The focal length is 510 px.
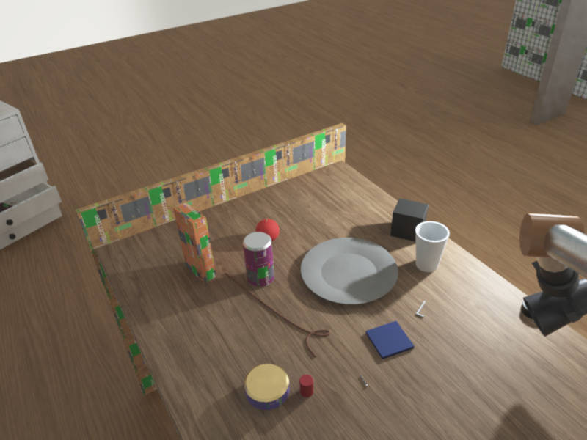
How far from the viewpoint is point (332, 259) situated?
1.279 m

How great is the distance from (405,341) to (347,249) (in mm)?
311

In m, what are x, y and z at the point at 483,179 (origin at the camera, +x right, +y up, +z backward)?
(1.017, 0.217, -2.728)

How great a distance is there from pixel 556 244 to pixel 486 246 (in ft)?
5.422

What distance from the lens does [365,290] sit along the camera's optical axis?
1.190m

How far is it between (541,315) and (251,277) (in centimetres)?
61.6

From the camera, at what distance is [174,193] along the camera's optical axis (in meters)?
1.393

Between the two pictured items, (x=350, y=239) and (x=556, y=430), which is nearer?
(x=556, y=430)

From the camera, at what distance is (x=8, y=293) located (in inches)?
85.32

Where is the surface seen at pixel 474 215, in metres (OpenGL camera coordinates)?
(0.878, 0.020, -2.479)

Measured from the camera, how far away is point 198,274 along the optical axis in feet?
4.067

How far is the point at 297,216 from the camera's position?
4.700 ft

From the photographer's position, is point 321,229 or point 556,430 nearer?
point 556,430

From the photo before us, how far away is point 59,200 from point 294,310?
1753 mm

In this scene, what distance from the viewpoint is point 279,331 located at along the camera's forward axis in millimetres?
1108

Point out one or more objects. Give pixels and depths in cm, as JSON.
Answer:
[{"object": "plate", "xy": [349, 270], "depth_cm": 124.5}, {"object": "tile", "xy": [389, 339], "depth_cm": 107.0}, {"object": "can", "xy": [258, 259], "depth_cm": 115.9}, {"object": "box", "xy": [195, 241], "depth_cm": 115.7}]

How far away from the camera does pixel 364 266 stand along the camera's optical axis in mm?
1256

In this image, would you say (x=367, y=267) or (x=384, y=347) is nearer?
(x=384, y=347)
